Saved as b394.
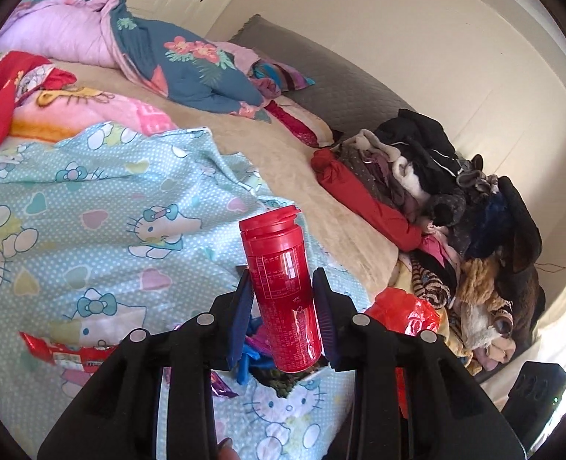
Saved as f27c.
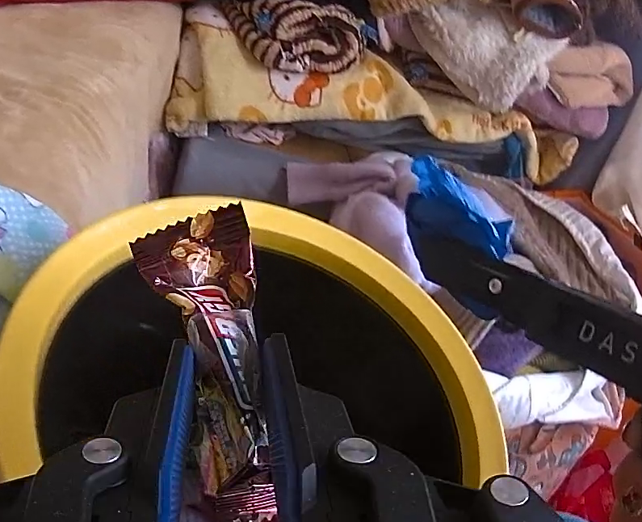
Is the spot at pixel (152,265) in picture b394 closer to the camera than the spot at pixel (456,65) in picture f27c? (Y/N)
Y
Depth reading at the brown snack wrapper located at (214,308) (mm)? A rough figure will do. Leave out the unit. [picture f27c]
124
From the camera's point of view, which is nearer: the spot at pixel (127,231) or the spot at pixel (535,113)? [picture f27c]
spot at pixel (127,231)
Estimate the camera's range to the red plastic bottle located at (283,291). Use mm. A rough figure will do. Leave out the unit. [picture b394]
104
